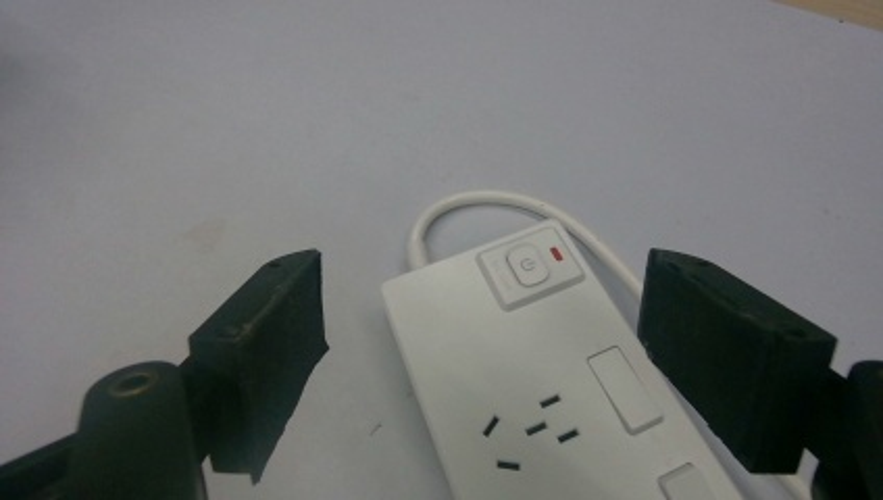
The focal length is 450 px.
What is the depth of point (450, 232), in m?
0.230
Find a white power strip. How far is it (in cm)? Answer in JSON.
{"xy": [557, 417], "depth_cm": 15.9}
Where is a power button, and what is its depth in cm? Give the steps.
Position in the image: (523, 257)
Opposite edges: (518, 246), (536, 283)
Size in the image = sqrt((536 - 518)**2 + (283 - 246)**2) = 41 px
True size ~ 1.8 cm
Depth = focal length * true size / size in the image = 450 * 1.8 / 41 = 19.8 cm
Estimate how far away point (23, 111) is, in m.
0.291
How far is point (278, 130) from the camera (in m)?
0.274
